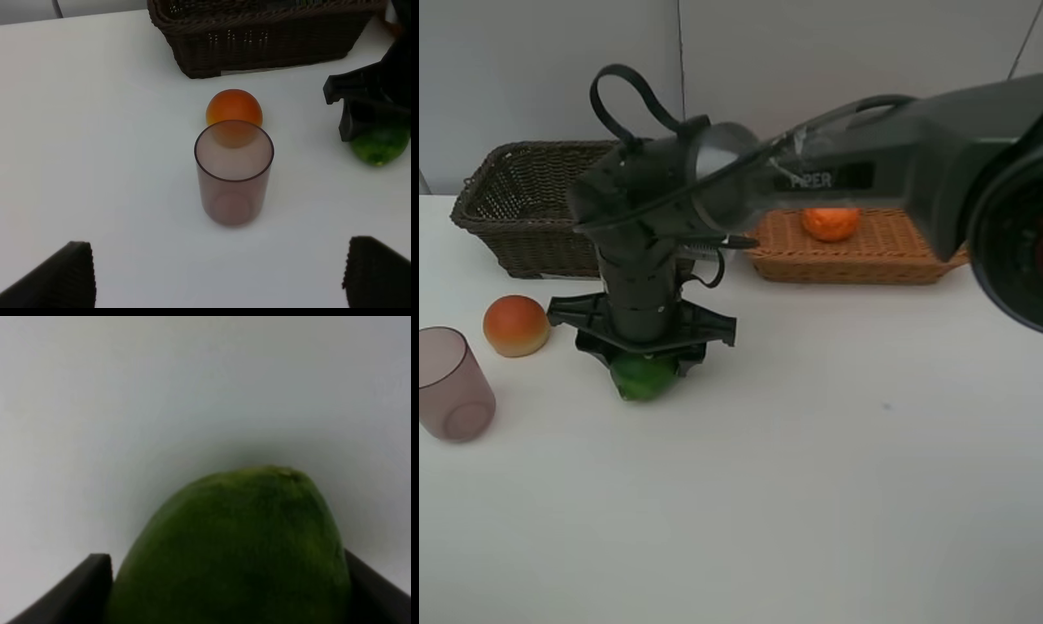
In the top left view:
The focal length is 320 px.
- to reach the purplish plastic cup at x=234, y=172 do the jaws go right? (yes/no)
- Yes
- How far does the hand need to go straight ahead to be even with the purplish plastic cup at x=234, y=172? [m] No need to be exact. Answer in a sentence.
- The forward offset of the purplish plastic cup at x=234, y=172 from the gripper's fingertips along the tool axis is 0.21 m.
